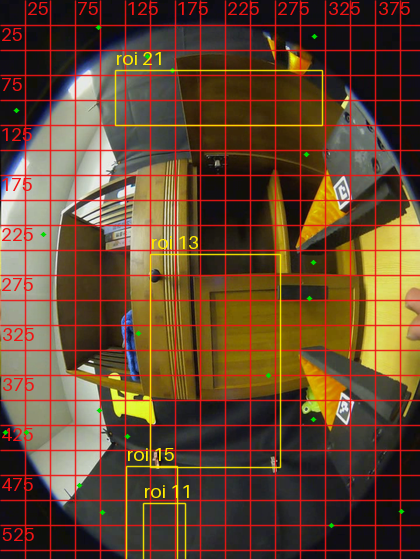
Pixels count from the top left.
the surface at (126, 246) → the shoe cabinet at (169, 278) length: 385 millimetres
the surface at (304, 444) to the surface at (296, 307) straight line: 962 millimetres
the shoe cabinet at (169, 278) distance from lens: 374 millimetres
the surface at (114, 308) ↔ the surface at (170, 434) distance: 731 millimetres
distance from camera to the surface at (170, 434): 707 millimetres
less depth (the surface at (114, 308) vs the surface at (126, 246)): the surface at (126, 246)
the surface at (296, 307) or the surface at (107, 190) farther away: the surface at (107, 190)
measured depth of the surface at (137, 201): 383 millimetres
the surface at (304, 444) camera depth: 594 millimetres
